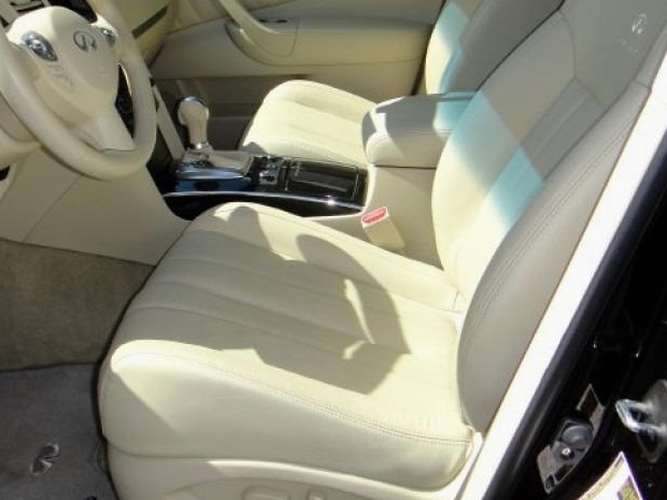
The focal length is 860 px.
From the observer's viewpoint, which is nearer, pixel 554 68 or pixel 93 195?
pixel 554 68

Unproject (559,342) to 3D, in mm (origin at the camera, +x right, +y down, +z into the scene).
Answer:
(227, 93, 892)

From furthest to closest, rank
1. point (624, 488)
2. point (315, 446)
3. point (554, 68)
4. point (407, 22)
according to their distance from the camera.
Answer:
point (407, 22) > point (554, 68) > point (315, 446) > point (624, 488)

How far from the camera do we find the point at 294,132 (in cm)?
203

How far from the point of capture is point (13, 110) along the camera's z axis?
1151mm

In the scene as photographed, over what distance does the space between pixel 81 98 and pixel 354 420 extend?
0.63m

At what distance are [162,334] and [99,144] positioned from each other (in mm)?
353

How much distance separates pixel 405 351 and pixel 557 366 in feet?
1.28

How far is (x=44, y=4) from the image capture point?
61.7 inches

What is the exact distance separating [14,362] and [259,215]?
673 millimetres

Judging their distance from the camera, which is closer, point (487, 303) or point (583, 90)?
point (487, 303)

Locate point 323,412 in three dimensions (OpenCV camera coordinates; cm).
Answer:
(-1, 20, 106)

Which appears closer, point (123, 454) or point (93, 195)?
point (123, 454)

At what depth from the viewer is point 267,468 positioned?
1.07 metres

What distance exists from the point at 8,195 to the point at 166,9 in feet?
3.57

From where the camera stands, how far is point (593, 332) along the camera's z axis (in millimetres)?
879

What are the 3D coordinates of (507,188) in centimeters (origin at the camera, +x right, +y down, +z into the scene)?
(25, -9, 126)

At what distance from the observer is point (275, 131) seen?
6.61 ft

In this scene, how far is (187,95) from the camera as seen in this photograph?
2.70 m

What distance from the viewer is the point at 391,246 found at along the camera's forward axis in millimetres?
1691

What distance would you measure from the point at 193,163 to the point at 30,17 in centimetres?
59

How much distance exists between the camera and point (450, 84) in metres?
1.99

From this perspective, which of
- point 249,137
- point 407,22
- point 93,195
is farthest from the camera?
point 407,22
